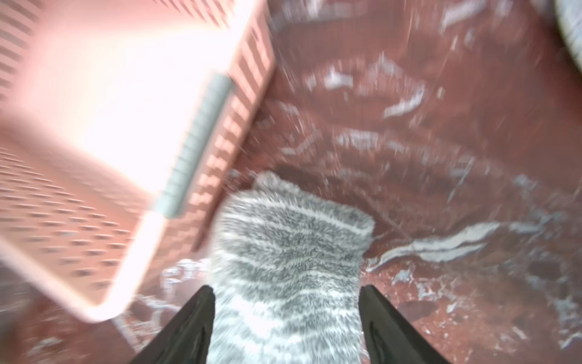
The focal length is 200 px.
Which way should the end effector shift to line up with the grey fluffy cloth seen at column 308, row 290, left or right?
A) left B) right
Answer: B
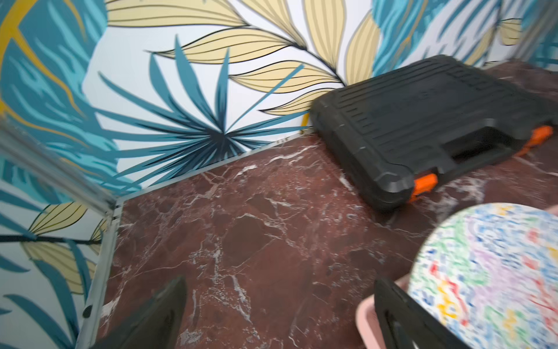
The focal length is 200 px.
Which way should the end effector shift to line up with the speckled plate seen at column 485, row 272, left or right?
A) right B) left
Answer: A
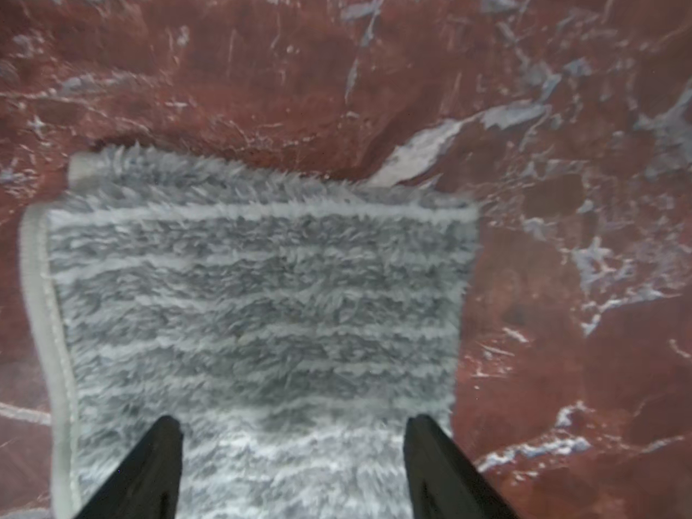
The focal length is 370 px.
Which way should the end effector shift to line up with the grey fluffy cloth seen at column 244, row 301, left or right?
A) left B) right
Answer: A
